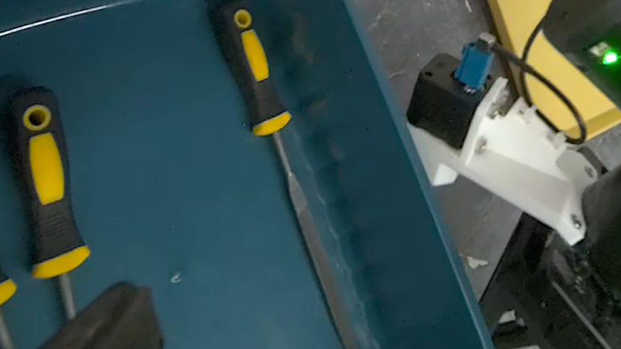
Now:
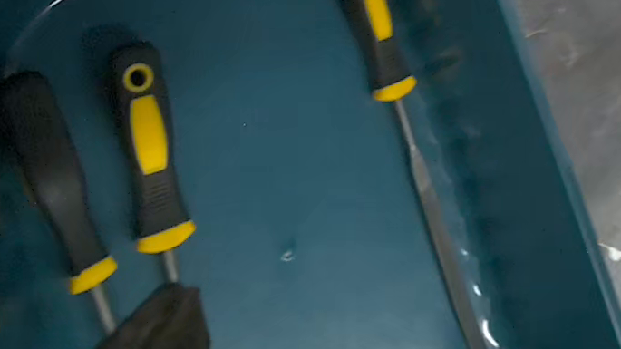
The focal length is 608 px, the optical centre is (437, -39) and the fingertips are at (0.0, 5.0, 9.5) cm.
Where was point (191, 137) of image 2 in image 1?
[86, 171]
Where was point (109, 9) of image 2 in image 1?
[8, 58]
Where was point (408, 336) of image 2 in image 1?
[290, 345]
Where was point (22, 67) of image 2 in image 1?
out of view
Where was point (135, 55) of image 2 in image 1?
[33, 98]
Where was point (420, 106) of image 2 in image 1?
[295, 138]
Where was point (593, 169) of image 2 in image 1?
[450, 187]
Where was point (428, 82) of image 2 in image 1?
[301, 117]
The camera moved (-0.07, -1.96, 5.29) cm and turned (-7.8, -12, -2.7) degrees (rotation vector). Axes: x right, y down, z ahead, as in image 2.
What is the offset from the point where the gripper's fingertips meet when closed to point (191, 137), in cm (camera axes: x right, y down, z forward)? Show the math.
Same point in image 1: (86, 171)
Lens distortion: small
Without the rotation = (86, 171) rotated by (7.8, 12, 2.7) degrees = (242, 56)
Parallax in y = 56 - 137 = -81 px
Pixels from centre = 56 - (-39) = 95 px
Depth = (focal length * move down - pixels from centre * move ahead) / parallax = (608 * (-1.96) - 95 * 5.29) / (-81) = (-1191.68 - 502.55) / (-81) = -1694.23 / (-81) = 20.9 cm
Right of the camera: about -8.4 cm
Down from the camera: about 5.7 cm
From the fingertips = (right, down, depth) - fingertips = (-8.4, 5.7, 20.9) - (0.0, 5.0, 9.5) = (-8.4, 0.7, 11.4) cm
Between the fingers? no
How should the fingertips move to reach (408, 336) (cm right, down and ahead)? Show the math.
Same point in image 1: (290, 345)
Lens distortion: small
Without the rotation = (290, 345) rotated by (7.8, 12, 2.7) degrees = (412, 225)
Parallax in y = 225 - 336 = -111 px
Pixels from centre = 225 - (-39) = 264 px
Depth = (focal length * move down - pixels from centre * move ahead) / parallax = (608 * (-1.96) - 264 * 5.29) / (-111) = (-1191.68 - 1396.56) / (-111) = -2588.24 / (-111) = 23.3 cm
Right of the camera: about -1.1 cm
Down from the camera: about 13.5 cm
From the fingertips = (right, down, depth) - fingertips = (-1.1, 13.5, 23.3) - (0.0, 5.0, 9.5) = (-1.1, 8.5, 13.8) cm
Between the fingers? no
